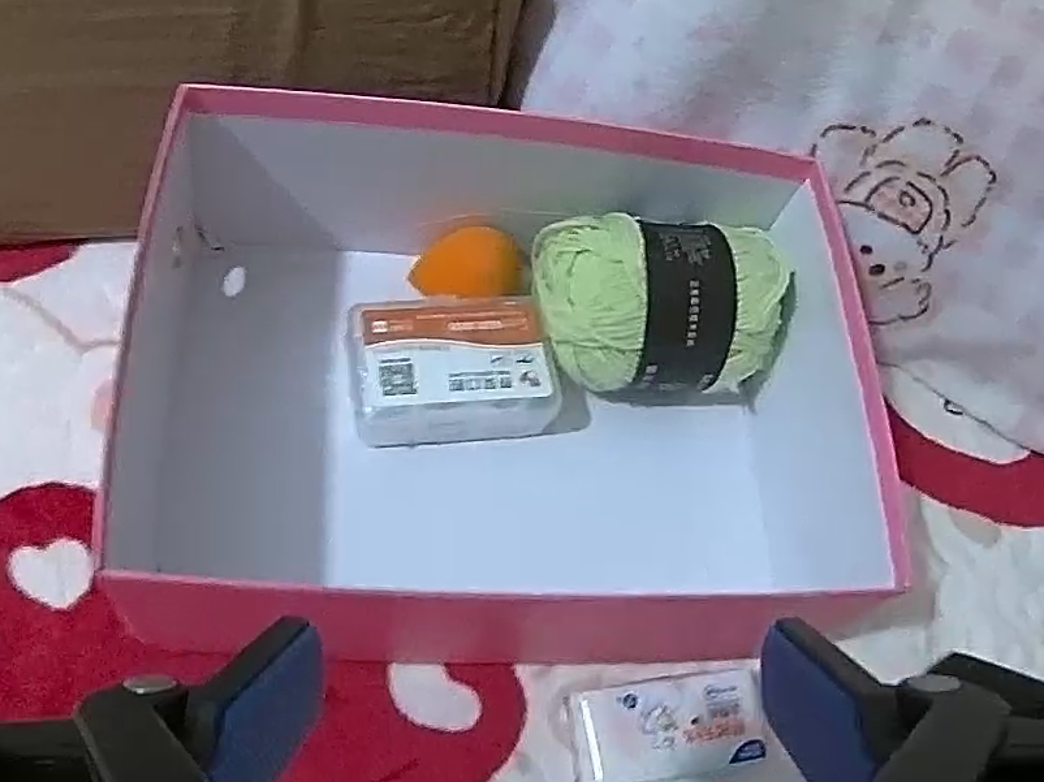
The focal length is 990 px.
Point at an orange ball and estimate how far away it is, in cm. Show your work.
Location: (471, 260)
Edges: (417, 260), (522, 260)
Apparent span = 522 − 417 = 105 px
Physical span ≈ 4.8 cm
Depth = focal length × physical span / apparent span = 990 × 4.8 / 105 = 45.3 cm
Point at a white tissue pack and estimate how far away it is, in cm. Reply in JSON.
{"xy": [669, 725], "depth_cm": 37.7}
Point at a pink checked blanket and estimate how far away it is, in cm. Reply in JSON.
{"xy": [1043, 35], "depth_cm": 34.4}
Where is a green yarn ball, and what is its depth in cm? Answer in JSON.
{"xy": [656, 305], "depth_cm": 41.0}
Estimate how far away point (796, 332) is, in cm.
42.1
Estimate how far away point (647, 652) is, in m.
0.383
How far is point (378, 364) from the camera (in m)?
0.408
